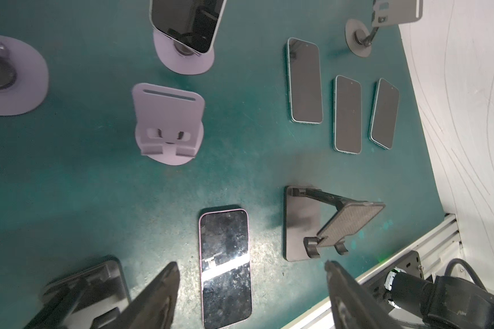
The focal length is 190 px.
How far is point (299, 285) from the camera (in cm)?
31.9
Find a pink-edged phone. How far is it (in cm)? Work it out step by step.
Pixel: (225, 276)
Edge pixels: (200, 269), (250, 267)
Size in the image = √((250 - 200)² + (269 - 267)²) = 50 px
Real size ≈ 7.2 cm
Distance from the camera = focal length × real size / size in the image = 190 × 7.2 / 50 = 27.4 cm
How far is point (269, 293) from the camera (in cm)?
29.7
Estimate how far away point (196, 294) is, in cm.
25.7
